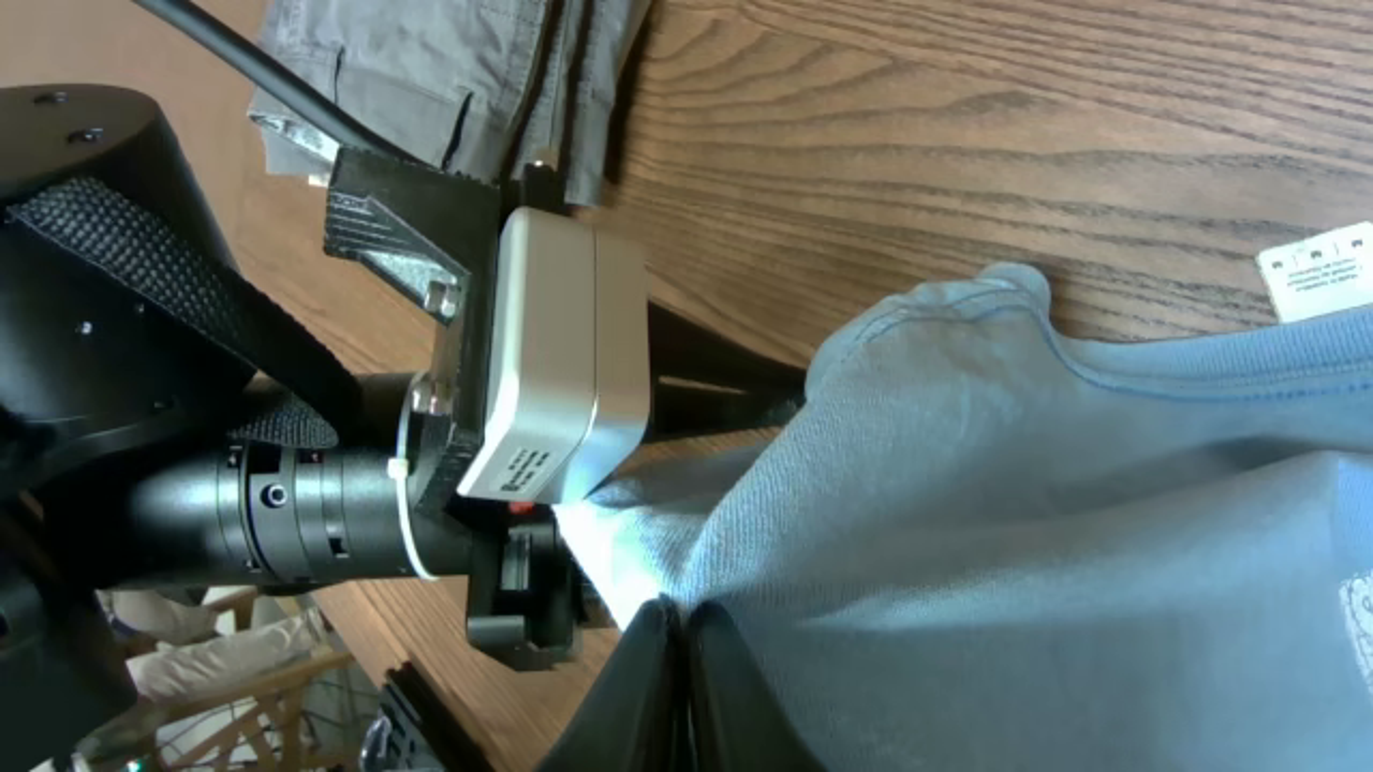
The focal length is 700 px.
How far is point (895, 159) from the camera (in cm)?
27.6
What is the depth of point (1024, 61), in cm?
24.5
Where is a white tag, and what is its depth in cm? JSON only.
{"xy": [1318, 269], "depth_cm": 20.1}
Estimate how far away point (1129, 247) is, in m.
0.230
